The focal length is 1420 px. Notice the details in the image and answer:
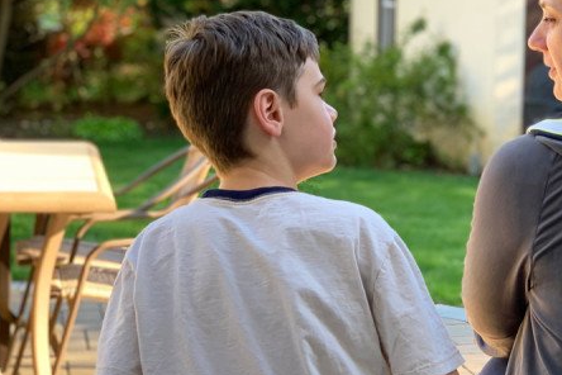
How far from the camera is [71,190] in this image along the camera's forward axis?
4.16m

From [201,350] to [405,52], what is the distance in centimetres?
1285

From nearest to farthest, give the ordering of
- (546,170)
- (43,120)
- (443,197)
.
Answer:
(546,170), (443,197), (43,120)

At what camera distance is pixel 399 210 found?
376 inches

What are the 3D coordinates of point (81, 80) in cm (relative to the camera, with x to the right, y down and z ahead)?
(-243, -131, 1754)

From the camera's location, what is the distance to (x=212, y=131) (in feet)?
6.19

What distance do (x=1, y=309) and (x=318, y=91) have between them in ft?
10.5

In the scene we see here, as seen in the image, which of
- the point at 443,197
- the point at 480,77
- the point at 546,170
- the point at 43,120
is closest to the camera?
the point at 546,170

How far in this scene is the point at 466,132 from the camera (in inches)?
516

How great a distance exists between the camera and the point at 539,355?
1.92 metres

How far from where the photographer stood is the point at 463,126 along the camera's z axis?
13.2 meters

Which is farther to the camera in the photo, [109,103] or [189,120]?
[109,103]

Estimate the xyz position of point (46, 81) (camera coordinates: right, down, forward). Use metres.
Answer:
(-2.82, -1.27, 17.29)

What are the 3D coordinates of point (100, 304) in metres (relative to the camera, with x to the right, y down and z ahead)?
(-0.79, 0.51, 6.30)

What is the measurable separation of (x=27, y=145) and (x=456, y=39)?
27.1 ft

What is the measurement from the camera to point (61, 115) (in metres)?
17.4

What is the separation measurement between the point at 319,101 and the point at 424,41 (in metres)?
12.5

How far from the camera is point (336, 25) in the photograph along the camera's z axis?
16920 millimetres

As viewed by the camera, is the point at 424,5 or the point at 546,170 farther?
the point at 424,5

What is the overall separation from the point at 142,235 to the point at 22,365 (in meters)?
3.42

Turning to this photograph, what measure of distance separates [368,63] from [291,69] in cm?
1182

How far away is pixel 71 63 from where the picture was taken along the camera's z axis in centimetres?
1753
